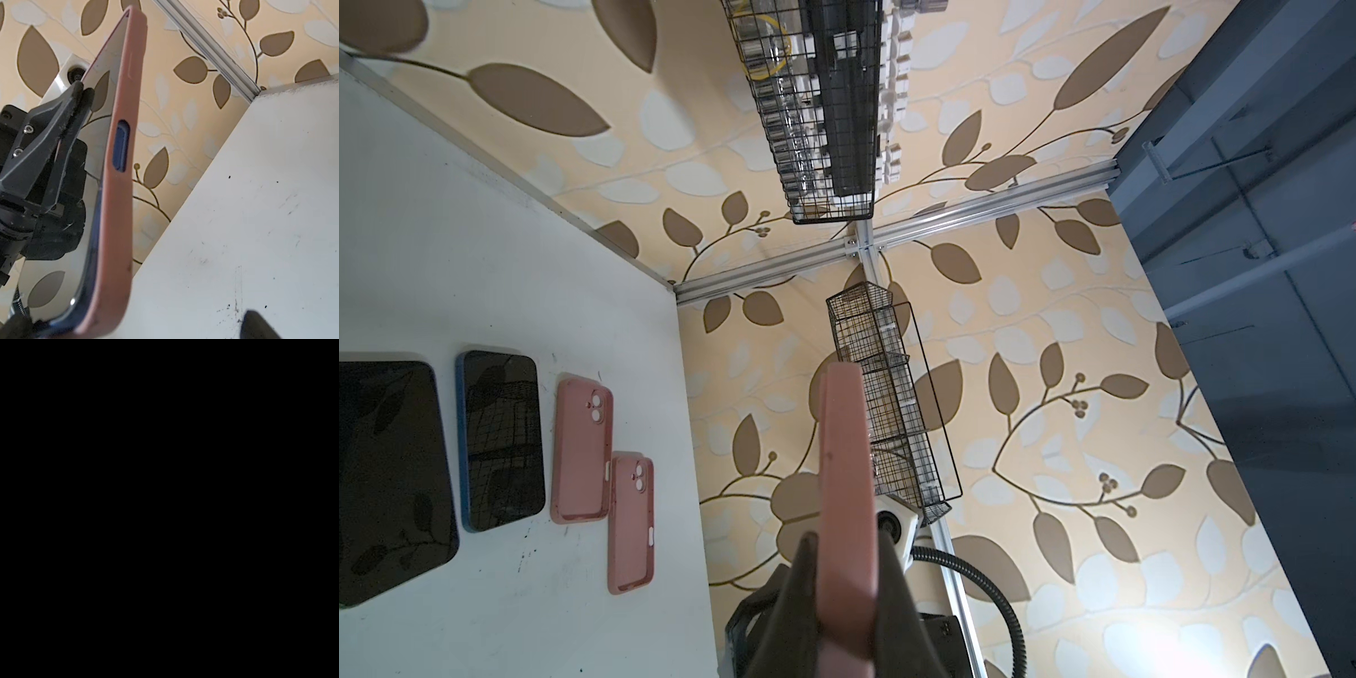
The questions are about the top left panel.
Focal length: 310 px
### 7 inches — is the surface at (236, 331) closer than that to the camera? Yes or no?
no

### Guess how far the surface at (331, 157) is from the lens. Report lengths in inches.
Approximately 19.8 inches.

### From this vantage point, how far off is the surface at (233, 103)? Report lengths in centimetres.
Estimated at 89.5 centimetres.

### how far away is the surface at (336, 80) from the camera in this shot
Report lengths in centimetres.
The depth is 62.0 centimetres.

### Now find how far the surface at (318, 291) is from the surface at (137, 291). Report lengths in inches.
Roughly 15.8 inches in a straight line.

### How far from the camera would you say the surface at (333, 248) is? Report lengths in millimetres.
The surface at (333, 248) sits about 408 millimetres away.

